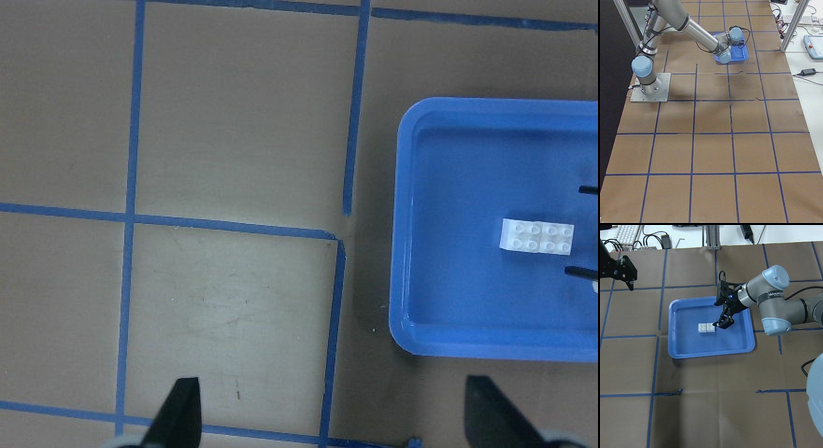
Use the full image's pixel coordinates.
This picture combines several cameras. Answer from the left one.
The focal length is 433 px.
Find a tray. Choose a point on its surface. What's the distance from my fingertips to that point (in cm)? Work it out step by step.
Where the fingertips would meet: pixel (335, 380), depth: about 16.0 cm
Tray: pixel (415, 332), depth: about 46.9 cm
Forward = object depth - fingertip depth = 46.9 - 16.0 = 30.9 cm
Right of the fingertips: about 11.1 cm
Down from the fingertips: about 5.7 cm
Straight-line distance = sqrt(forward^2 + right^2 + down^2) = sqrt(30.9^2 + 11.1^2 + 5.7^2) = 33.3 cm
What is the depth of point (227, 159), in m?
0.477
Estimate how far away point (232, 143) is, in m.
0.475
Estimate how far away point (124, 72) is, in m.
0.474
